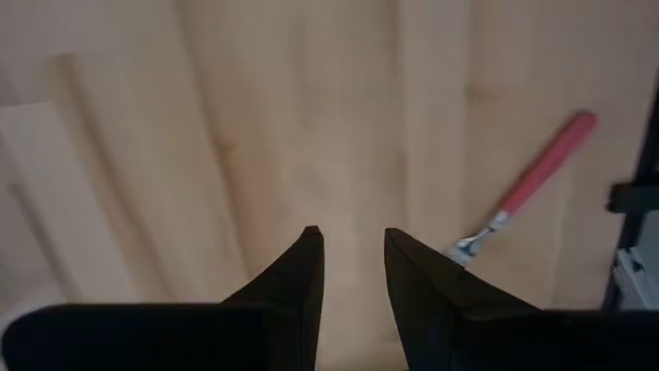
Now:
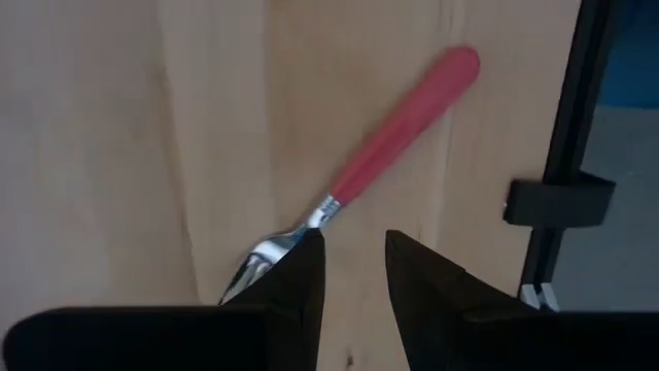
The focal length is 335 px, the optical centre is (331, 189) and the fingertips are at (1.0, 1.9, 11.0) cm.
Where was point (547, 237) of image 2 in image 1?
[637, 218]
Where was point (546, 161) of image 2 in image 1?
[633, 171]
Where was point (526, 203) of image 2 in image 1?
[623, 198]
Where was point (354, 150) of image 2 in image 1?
[513, 185]
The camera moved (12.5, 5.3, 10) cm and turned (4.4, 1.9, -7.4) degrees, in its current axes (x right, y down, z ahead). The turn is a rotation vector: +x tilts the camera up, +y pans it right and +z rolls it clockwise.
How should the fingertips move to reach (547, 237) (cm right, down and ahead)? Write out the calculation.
Same point in image 1: (637, 218)
Lens distortion: small
Corrected for the turn = (637, 218) rotated by (-4.4, -1.9, 7.4) degrees = (614, 281)
Parallax in x = 614 − 547 = 67 px
Pixels from centre = 614 − 331 = 283 px
Depth = (focal length × move right − pixels from centre × move ahead) ÷ parallax = (335 × 12.5 − 283 × 10) ÷ 67 = (4187.5 − 2830) ÷ 67 = 1357.5 ÷ 67 = 20.3 cm
Right of the camera = (x − centre x) × depth ÷ focal length = (547 − 331) × 20.3 ÷ 335 = 13.1 cm
Down from the camera = (y − centre y) × depth ÷ focal length = (237 − 189) × 20.3 ÷ 335 = 2.9 cm
Offset = (right, down, depth) − fingertips = (13.1, 2.9, 20.3) − (1.0, 1.9, 11.0) = (12.1, 1.0, 9.3) cm
Between the fingers? no
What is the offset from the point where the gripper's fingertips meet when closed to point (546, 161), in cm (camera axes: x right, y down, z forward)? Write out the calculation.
Same point in image 1: (633, 171)
Lens distortion: small
Corrected for the turn = (633, 171) rotated by (-4.4, -1.9, 7.4) degrees = (613, 234)
Parallax in y = 234 − 161 = 73 px
Pixels from centre = 234 − 189 = 45 px
Depth = (focal length × move down − pixels from centre × move ahead) ÷ parallax = (335 × 5.3 − 45 × 10) ÷ 73 = (1775.5 − 450) ÷ 73 = 1325.5 ÷ 73 = 18.2 cm
Right of the camera = (x − centre x) × depth ÷ focal length = (546 − 331) × 18.2 ÷ 335 = 11.7 cm
Down from the camera = (y − centre y) × depth ÷ focal length = (161 − 189) × 18.2 ÷ 335 = -1.5 cm
Offset = (right, down, depth) − fingertips = (11.7, -1.5, 18.2) − (1.0, 1.9, 11.0) = (10.7, -3.4, 7.2) cm
Between the fingers? no
